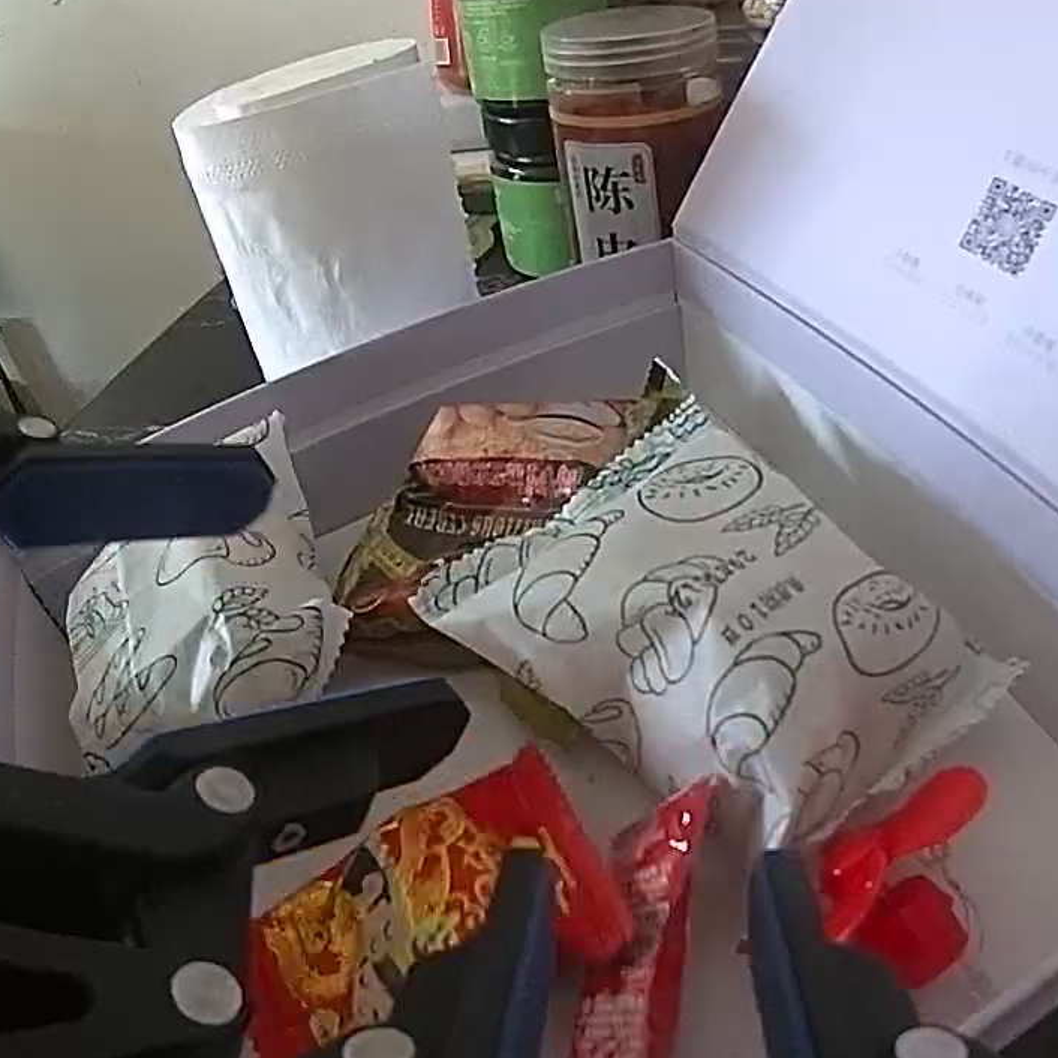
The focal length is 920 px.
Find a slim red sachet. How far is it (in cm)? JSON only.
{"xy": [627, 1037], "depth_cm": 15.4}
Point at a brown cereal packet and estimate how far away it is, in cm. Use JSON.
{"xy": [492, 483], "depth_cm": 22.0}
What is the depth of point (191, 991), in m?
0.076
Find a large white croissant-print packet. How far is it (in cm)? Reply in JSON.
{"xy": [732, 618], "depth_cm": 16.2}
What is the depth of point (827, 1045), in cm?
8.3
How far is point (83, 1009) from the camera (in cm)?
7.1
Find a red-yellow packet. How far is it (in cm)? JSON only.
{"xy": [387, 917], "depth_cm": 16.4}
